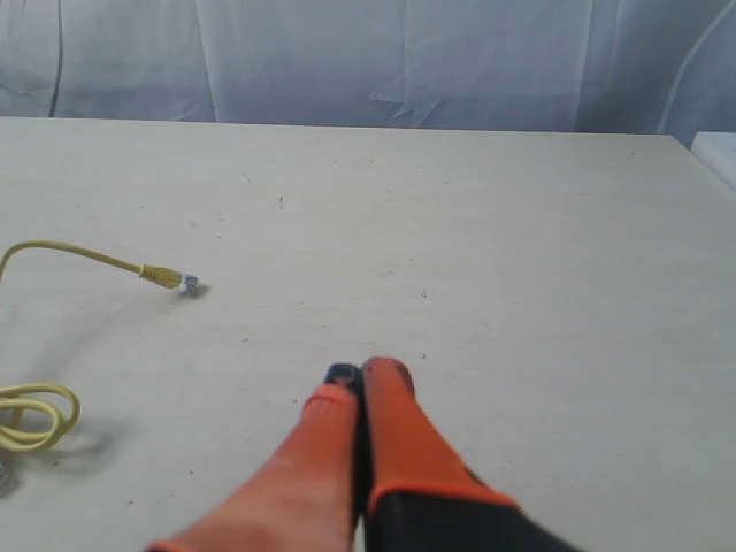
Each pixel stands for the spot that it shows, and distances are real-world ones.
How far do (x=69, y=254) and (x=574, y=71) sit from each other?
22.98 inches

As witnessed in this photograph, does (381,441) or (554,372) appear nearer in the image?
(381,441)

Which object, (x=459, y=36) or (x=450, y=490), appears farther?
(x=459, y=36)

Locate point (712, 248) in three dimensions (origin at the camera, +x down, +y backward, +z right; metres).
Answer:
(-0.002, -0.477, 0.289)

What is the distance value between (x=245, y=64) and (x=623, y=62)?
0.457m

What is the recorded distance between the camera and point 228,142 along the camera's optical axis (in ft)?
2.049

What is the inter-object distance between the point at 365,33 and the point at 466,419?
1.651ft

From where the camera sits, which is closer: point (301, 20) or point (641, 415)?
point (641, 415)

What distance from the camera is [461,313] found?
40.2 cm

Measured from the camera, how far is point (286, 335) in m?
0.375

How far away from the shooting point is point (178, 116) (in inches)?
29.64

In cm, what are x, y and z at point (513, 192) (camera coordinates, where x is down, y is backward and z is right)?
(-5.7, -54.9, 14.2)

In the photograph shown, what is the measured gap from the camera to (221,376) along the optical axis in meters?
0.345

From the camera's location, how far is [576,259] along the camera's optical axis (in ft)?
1.510

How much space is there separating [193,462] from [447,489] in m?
0.259

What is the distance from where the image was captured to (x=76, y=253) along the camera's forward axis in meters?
0.406

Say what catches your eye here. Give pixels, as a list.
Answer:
- cable [69, 250]

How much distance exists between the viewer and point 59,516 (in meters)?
0.272
